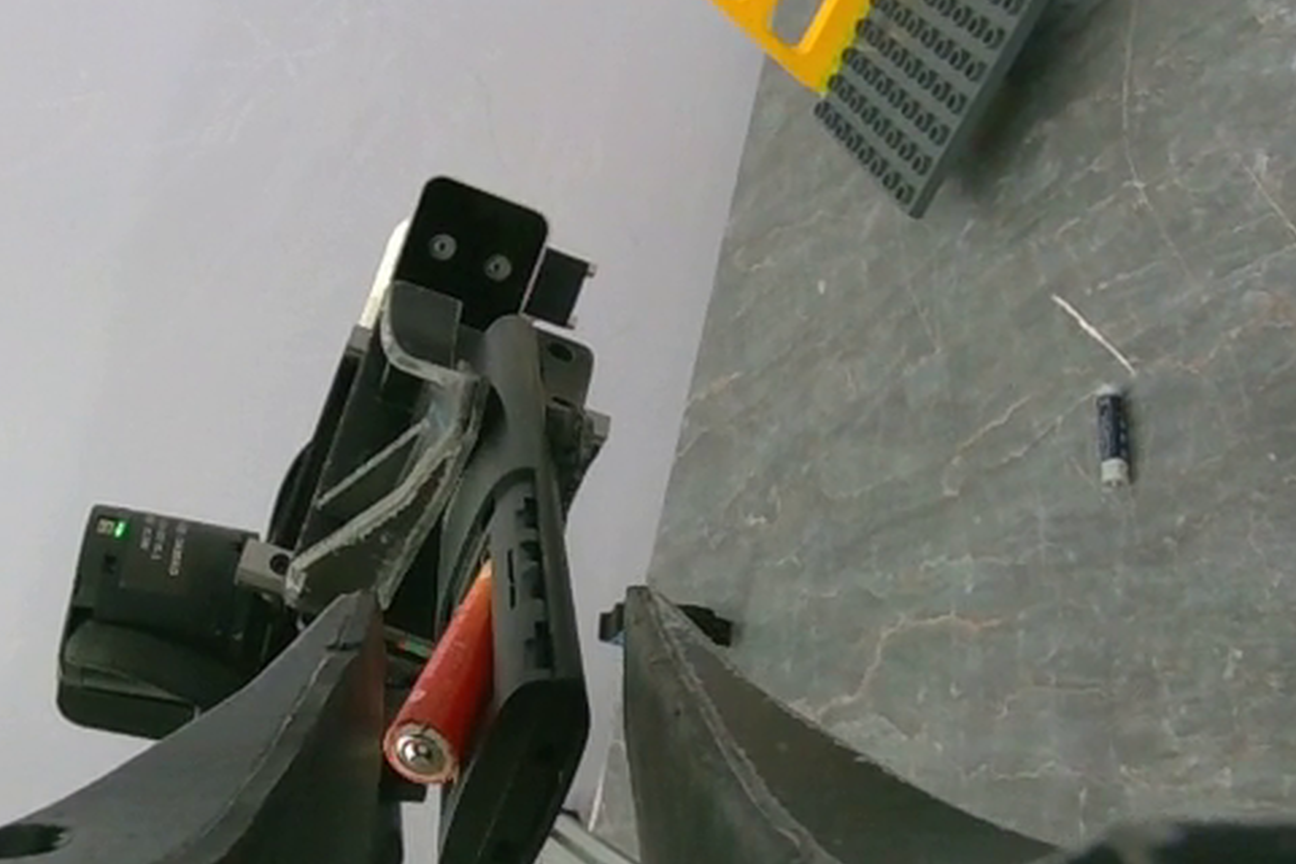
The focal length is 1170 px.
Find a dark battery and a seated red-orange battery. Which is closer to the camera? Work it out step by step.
Dark battery: at (1111, 392), depth ≈ 47.4 cm
Seated red-orange battery: at (427, 738), depth ≈ 15.1 cm
Depths: 15.1 < 47.4
Closer to the camera: seated red-orange battery
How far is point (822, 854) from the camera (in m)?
0.068
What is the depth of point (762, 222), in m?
0.809
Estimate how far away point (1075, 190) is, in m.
0.533
